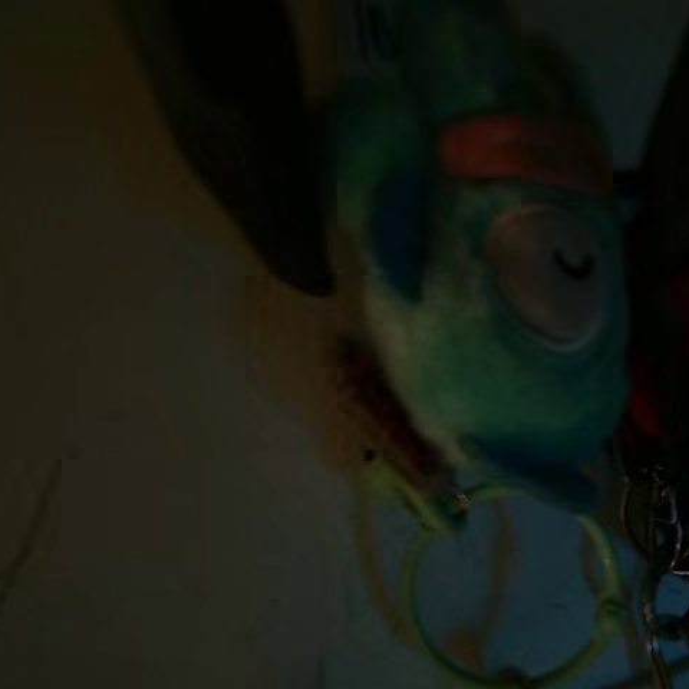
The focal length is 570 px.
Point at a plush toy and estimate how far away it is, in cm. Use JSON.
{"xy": [475, 204], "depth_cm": 7.3}
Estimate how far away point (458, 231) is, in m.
0.074
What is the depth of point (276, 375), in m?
0.103
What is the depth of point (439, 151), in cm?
7.7
